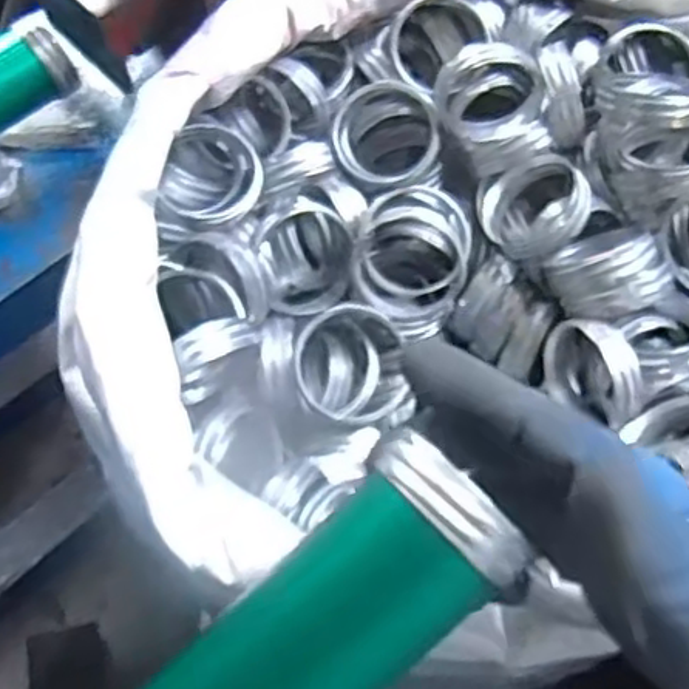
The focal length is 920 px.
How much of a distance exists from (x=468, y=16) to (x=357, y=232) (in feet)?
0.476

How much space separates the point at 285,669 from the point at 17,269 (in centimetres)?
35.9

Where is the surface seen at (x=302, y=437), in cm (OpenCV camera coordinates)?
(-2.0, 4.3, 45.7)

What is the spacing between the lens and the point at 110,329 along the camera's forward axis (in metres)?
0.409

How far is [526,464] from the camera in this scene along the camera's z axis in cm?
31.5

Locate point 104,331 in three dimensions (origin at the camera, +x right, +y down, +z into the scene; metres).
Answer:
(-0.104, -0.007, 0.408)

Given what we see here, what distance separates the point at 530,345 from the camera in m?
0.488

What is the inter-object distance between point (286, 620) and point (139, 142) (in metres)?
0.246

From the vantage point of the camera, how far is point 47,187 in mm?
606

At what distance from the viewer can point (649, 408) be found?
441 mm

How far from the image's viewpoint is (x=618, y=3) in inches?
19.53

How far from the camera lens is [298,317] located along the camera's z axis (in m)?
0.474

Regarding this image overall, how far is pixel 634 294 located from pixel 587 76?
0.137m

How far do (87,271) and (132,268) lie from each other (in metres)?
0.020

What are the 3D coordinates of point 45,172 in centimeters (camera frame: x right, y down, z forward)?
(-19.9, -11.7, 61.2)

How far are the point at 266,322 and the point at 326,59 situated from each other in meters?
0.198

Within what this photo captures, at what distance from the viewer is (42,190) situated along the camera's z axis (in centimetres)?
60.5

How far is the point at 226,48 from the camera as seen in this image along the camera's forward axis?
485mm
